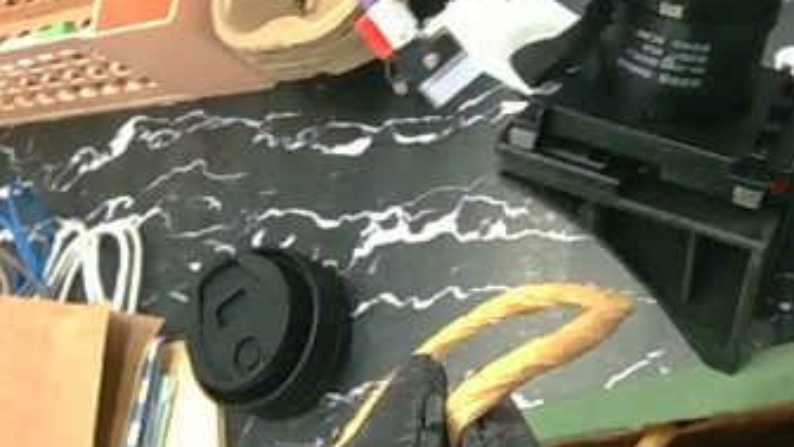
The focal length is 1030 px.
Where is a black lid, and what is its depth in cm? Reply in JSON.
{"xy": [268, 320], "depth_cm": 51.3}
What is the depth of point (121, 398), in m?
0.56
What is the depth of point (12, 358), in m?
0.58
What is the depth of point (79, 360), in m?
0.55
